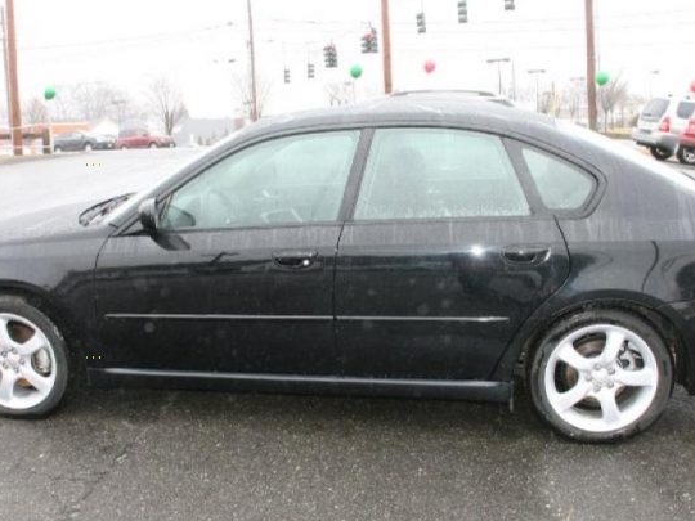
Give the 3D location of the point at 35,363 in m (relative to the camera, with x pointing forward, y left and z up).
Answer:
(3.99, 1.56, -0.52)

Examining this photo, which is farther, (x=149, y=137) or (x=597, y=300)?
(x=149, y=137)

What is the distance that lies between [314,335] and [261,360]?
0.29 m

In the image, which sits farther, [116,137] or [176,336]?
[116,137]

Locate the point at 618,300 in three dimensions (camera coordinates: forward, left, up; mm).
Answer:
(3474, -1172, -173)

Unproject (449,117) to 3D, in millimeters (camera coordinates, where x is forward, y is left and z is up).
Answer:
(3748, -473, 660)

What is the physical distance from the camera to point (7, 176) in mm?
20198

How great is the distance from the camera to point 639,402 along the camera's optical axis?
11.8 ft

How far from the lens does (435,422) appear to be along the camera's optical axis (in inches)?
155

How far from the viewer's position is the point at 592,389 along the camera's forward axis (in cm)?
359

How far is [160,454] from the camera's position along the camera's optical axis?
361 cm

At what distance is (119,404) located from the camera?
421cm

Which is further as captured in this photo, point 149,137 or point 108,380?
point 149,137

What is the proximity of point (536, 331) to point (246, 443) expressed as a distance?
143cm

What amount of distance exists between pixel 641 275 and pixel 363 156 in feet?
4.39

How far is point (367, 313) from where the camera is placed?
3.60 meters

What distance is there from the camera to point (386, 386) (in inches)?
144

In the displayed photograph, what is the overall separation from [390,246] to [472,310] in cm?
46

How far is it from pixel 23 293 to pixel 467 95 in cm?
277

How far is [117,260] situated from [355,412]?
1.40 m

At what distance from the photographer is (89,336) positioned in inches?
152
